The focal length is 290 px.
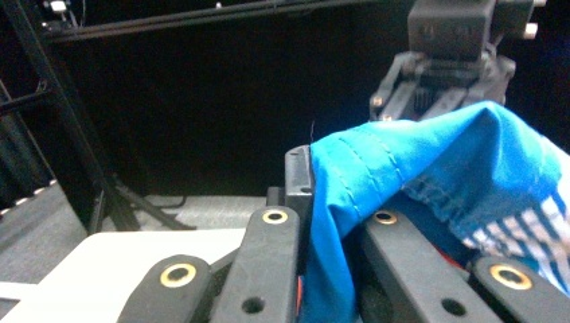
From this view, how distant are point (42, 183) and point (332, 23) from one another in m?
2.31

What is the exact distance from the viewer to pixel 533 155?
0.244 feet

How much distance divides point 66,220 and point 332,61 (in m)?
1.81

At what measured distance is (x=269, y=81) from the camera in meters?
1.25

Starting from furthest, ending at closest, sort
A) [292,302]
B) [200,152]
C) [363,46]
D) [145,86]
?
[200,152] → [145,86] → [363,46] → [292,302]

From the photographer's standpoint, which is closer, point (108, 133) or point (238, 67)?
point (238, 67)

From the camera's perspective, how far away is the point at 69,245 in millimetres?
1540

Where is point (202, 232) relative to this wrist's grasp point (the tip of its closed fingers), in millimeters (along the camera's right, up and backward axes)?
(-168, -127, -445)

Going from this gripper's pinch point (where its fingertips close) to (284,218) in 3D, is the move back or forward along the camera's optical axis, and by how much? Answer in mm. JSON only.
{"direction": "back", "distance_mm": 39}

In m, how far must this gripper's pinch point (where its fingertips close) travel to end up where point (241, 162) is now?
1.40

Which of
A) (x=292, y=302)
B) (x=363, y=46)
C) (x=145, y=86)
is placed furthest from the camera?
(x=145, y=86)

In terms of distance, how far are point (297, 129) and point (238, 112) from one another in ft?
0.94

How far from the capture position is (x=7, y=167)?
189.1 centimetres

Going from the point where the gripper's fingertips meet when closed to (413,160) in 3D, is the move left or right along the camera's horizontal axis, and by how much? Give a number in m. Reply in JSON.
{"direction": "right", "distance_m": 0.023}

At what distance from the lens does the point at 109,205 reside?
1.44 m

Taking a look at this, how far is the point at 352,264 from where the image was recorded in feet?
0.27

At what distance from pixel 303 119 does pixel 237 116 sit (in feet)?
1.01

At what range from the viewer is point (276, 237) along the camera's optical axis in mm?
67

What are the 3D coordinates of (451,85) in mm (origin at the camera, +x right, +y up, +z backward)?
(108, 50, -189)

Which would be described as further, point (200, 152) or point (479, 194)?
point (200, 152)

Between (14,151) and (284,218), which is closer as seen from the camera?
(284,218)

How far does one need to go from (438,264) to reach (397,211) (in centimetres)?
2.1

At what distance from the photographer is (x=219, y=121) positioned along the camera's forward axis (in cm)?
139.4

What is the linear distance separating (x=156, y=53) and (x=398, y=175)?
1.42 metres

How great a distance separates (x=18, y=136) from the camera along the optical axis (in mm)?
1952

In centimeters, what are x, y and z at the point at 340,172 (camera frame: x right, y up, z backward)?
(1.5, -0.3, -7.8)

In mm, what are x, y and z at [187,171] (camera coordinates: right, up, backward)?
(-527, -52, -1577)
